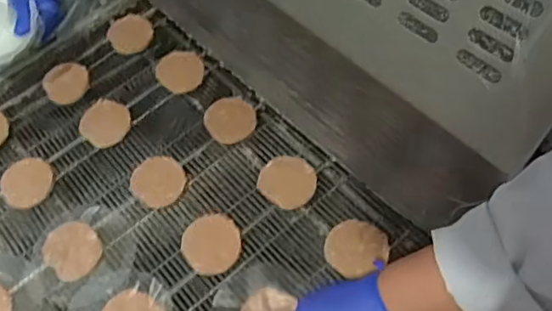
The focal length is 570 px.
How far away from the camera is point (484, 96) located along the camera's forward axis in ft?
1.419

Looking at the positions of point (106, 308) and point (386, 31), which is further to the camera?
point (106, 308)

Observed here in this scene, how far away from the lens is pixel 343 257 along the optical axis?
24.76 inches

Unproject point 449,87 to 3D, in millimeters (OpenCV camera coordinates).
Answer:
(137, -54, 450)

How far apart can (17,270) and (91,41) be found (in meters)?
0.384

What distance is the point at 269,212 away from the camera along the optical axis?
2.224 feet

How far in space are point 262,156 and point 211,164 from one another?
6.7 centimetres

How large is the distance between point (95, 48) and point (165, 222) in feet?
1.058

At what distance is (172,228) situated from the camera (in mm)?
682

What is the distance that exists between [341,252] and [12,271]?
389 mm

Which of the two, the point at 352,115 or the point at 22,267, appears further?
the point at 22,267

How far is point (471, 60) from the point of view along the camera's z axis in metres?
0.431

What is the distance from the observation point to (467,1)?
422 millimetres

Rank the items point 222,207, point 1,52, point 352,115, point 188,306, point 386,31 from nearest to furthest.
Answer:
point 386,31
point 352,115
point 188,306
point 222,207
point 1,52

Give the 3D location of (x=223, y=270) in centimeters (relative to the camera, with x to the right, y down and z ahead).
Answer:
(-5.9, 13.0, 64.6)

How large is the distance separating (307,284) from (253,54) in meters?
0.267

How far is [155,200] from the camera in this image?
0.702 meters

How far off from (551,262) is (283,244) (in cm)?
31.2

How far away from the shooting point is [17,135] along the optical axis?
0.796 meters

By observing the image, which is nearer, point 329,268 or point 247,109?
point 329,268

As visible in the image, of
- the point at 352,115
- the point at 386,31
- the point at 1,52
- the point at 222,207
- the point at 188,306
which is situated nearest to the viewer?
the point at 386,31

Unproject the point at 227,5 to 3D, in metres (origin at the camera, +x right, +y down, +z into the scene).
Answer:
(-0.055, -0.169, 0.645)

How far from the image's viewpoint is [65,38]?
88.8 centimetres
